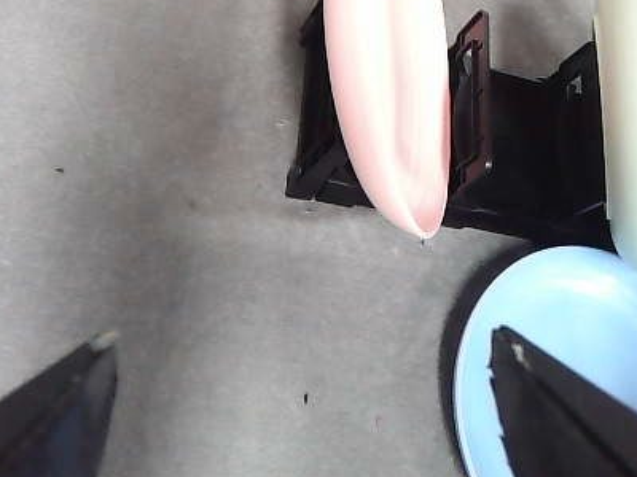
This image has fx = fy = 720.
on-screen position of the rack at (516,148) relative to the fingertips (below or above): Above
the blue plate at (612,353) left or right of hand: Right
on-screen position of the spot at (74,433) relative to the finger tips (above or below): Below
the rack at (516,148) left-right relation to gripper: Right
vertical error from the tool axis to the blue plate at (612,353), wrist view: Down by 7.4 in
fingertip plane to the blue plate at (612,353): 11.0 in
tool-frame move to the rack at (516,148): Right by 5.6 in / down by 3.2 in / forward by 14.1 in
